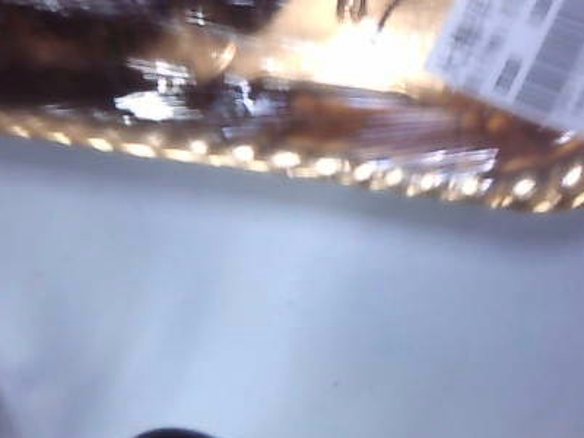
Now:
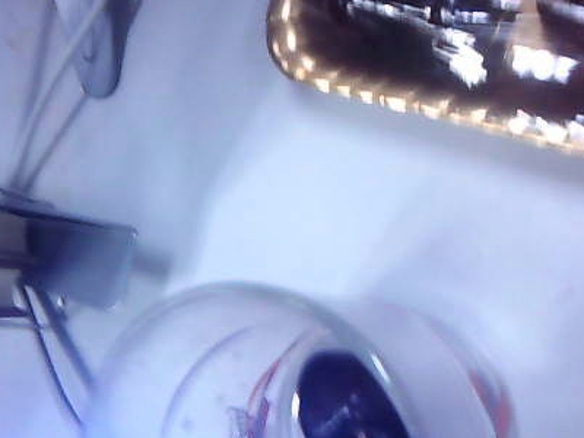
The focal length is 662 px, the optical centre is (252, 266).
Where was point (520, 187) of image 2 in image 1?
out of view
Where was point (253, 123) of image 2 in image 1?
out of view
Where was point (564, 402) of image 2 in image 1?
[53, 389]
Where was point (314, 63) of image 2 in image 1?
out of view
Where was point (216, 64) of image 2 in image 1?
out of view
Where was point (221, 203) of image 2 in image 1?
out of view
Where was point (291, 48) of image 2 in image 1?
out of view
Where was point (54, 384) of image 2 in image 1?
out of view
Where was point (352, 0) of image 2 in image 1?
out of view
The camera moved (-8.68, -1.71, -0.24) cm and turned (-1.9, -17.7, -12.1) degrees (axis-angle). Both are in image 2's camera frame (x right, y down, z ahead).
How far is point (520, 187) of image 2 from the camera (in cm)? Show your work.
Same point in image 1: out of view, so can't triangulate
Estimated depth ≈ 19.1 cm
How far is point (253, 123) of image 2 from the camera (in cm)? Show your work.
Same point in image 1: out of view, so can't triangulate
Estimated depth ≈ 23.7 cm
